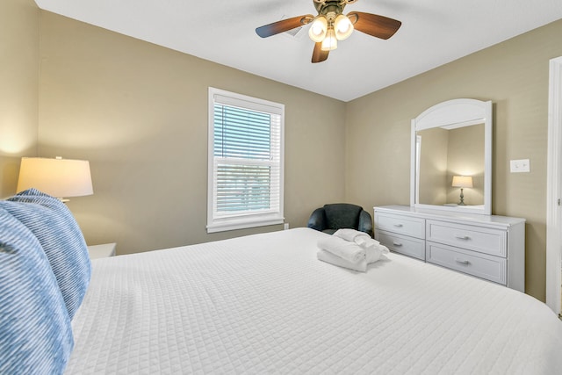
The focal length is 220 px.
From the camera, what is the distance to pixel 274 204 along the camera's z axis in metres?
3.03

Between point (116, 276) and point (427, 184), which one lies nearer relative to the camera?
point (116, 276)

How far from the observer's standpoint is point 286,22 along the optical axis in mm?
1517

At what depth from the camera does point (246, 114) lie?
2.76m

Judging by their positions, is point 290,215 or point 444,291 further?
point 290,215

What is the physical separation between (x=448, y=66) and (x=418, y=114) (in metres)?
0.55

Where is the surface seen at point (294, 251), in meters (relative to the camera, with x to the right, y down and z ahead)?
(0.09, 0.44, 1.53)

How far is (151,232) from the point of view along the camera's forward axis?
2193mm

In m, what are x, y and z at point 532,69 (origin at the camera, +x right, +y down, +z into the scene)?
(2.19, -1.02, 1.95)

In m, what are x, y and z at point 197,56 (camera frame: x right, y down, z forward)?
(-0.90, -1.40, 2.40)

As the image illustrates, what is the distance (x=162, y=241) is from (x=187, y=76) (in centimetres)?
173

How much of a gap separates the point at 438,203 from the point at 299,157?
177 cm

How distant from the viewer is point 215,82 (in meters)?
2.52

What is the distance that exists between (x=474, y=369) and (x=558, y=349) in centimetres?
34

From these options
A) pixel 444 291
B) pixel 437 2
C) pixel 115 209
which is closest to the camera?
pixel 444 291

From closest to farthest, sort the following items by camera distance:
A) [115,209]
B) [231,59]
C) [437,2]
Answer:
[437,2]
[115,209]
[231,59]

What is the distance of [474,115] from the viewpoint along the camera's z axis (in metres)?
2.28

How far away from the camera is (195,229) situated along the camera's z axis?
2424 millimetres

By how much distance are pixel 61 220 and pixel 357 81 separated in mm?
3194

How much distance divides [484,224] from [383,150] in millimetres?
1589

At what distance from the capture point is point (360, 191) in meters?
3.54

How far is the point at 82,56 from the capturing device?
191 centimetres

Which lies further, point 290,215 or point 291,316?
point 290,215
